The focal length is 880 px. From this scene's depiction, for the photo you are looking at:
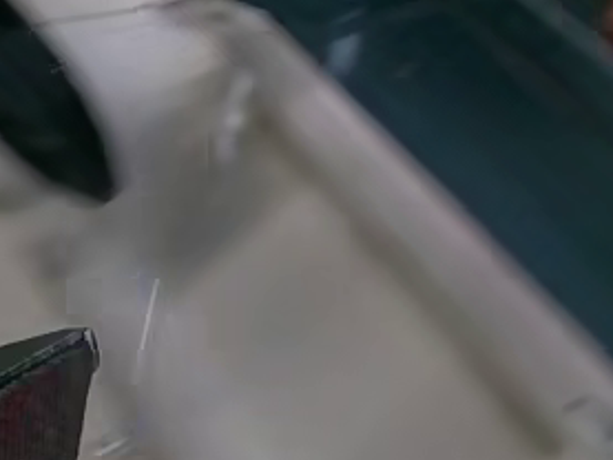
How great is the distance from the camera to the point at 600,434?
23.6cm

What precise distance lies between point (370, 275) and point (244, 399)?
70mm

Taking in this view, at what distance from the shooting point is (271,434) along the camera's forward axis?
0.257 metres

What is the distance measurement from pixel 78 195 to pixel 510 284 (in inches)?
5.23

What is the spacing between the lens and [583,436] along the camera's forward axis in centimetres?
24.1

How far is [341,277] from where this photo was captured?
30.6 cm

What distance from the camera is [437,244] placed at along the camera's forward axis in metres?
0.279

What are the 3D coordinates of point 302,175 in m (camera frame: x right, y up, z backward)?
(-0.002, 0.020, -0.337)

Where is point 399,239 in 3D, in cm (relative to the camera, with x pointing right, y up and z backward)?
(3.1, -0.4, -29.2)

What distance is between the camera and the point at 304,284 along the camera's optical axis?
0.302 metres

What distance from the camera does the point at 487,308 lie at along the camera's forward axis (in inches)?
10.31

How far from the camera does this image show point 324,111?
32.0 cm

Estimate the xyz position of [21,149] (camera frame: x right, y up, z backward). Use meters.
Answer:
(-0.083, 0.023, -0.254)

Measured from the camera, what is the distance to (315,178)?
336mm

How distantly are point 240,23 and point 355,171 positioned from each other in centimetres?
8.8
